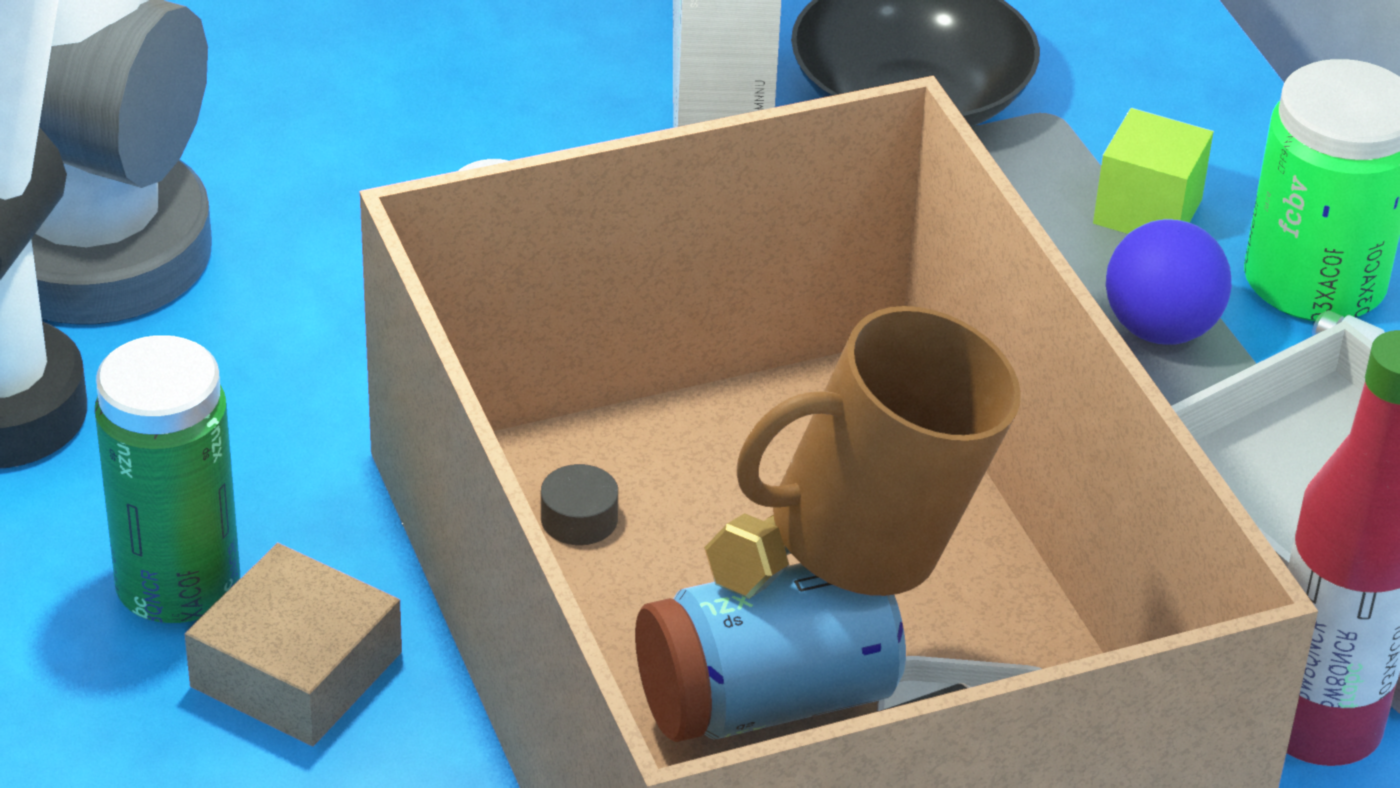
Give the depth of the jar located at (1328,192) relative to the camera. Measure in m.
The camera sees the jar located at (1328,192) at a depth of 1.73 meters.
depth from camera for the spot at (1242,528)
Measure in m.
From where the picture was taken, the spot at (1242,528) is about 1.42 meters away.
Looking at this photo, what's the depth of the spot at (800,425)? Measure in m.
The image puts the spot at (800,425) at a depth of 1.71 meters.
